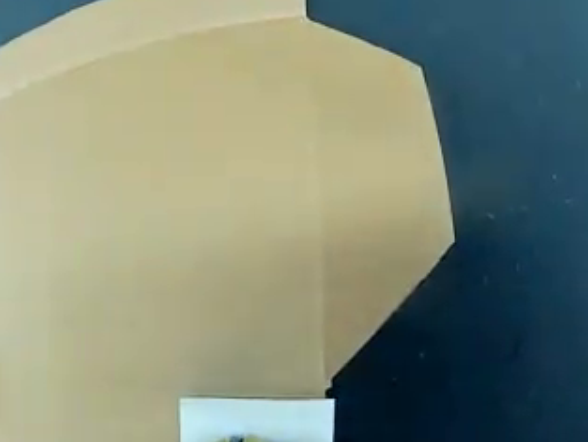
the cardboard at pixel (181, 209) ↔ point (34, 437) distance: 4 inches
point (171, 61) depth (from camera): 6 inches
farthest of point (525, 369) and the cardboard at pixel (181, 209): the cardboard at pixel (181, 209)
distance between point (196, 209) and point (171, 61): 3 inches
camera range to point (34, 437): 4 inches
